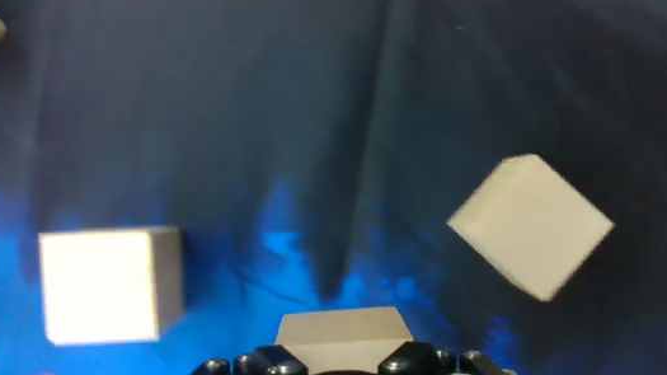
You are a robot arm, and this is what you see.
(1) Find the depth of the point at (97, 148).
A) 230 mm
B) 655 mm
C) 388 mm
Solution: C
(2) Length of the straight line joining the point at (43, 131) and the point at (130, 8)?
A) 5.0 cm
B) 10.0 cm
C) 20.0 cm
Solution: B
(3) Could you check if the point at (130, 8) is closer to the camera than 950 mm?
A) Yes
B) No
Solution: A
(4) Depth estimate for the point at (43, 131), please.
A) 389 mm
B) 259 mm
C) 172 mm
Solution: A
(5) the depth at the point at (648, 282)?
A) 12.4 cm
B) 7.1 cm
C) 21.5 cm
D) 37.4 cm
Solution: D
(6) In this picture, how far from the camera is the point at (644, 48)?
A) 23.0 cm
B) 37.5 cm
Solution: B
